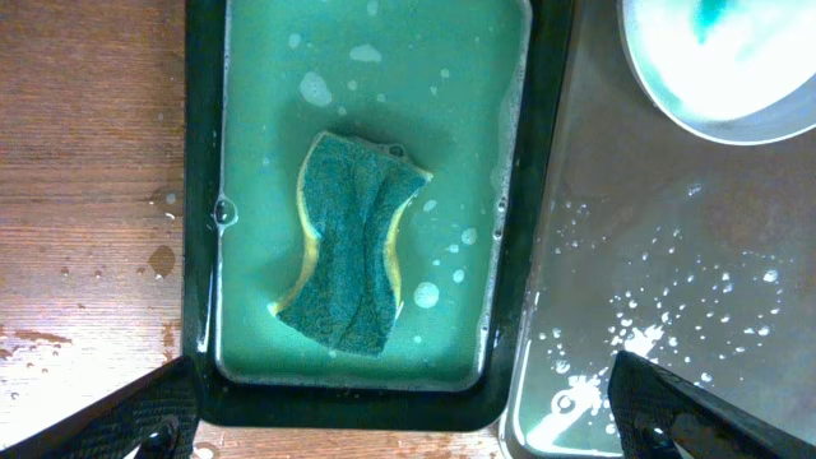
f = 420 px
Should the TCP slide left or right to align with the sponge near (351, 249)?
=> Left!
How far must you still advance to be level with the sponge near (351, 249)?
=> Looks like 13.5 cm.
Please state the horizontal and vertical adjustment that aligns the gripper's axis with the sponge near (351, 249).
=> It's 3.3 cm to the left and 4.1 cm down.
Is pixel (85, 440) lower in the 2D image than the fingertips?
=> Yes.
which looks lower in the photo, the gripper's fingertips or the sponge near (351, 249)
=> In the photo, the gripper's fingertips appear lower than the sponge near (351, 249).
